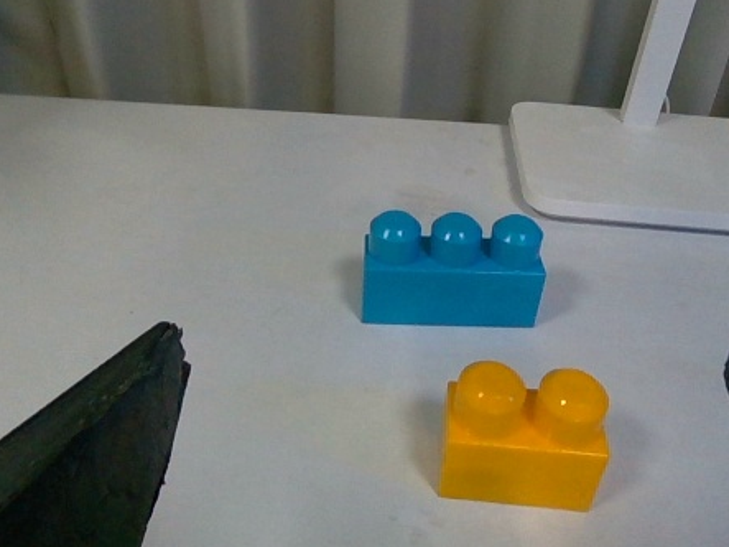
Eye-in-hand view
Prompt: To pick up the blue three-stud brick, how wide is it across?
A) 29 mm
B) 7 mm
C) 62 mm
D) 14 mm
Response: C

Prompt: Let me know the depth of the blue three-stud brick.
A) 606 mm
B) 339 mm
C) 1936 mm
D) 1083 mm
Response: B

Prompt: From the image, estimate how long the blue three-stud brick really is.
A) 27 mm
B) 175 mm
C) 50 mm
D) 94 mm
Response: D

